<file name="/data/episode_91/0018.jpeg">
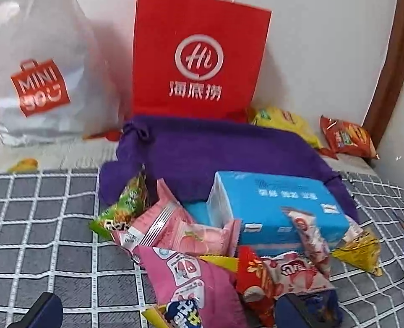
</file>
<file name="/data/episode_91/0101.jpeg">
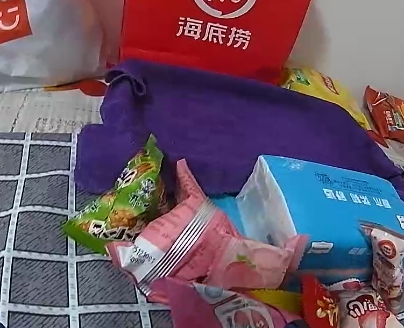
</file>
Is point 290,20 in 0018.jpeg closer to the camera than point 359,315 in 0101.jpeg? No.
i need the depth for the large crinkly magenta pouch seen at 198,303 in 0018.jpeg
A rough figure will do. 147 mm.
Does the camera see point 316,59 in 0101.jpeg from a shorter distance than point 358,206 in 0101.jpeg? No.
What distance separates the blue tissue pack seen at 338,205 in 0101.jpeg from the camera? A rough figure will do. 227 mm.
